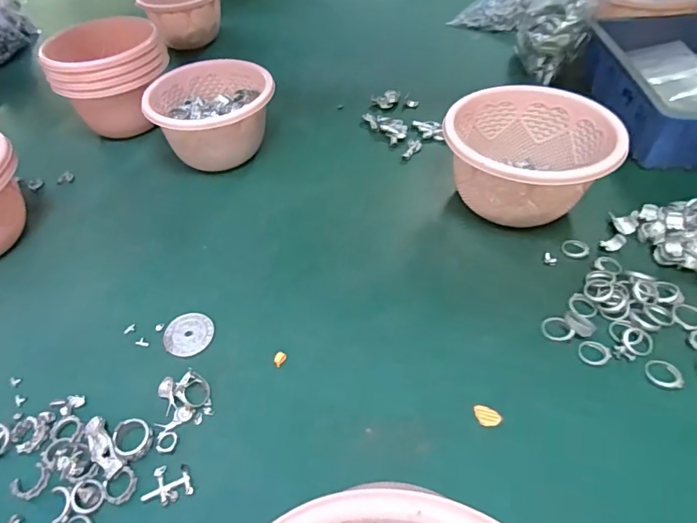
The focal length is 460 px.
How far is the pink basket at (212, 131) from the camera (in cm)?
57.5
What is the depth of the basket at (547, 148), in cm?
45.7
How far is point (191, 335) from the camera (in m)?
0.401
